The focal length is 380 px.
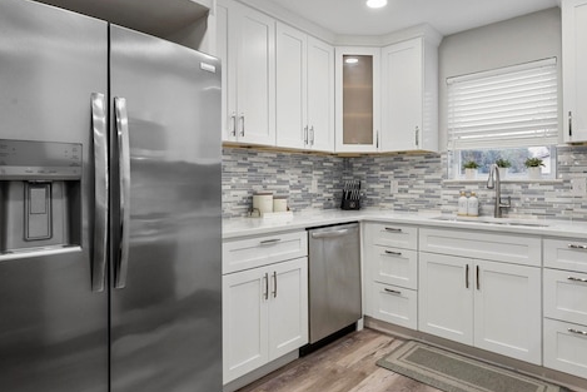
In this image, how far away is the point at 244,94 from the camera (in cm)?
247

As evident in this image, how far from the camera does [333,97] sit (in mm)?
3183

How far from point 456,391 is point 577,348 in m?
0.70

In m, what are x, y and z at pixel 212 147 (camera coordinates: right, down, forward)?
(-0.37, -0.23, 1.75)

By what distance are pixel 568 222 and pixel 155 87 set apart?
106 inches

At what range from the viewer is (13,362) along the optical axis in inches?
49.2

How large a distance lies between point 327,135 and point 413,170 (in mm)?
875

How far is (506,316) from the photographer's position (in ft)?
7.49

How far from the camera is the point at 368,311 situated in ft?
9.73

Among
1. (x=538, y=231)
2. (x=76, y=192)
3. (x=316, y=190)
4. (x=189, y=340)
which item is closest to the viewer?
(x=76, y=192)

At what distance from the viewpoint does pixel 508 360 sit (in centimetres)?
232

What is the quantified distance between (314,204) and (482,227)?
5.05 feet

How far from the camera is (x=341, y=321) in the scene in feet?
9.09

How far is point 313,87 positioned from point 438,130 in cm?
115

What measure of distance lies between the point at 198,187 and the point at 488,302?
193 cm

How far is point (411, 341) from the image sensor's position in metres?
2.76

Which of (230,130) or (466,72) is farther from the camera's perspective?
(466,72)

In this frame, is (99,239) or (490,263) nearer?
(99,239)

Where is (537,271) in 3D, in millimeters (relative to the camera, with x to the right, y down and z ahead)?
(1436, 438, 2139)

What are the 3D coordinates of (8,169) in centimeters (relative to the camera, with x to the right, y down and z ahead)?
(-87, -8, 121)

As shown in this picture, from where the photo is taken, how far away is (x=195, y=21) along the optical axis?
77.9 inches

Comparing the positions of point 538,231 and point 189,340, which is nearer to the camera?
point 189,340

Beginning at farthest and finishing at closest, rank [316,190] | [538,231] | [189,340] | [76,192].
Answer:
[316,190] → [538,231] → [189,340] → [76,192]
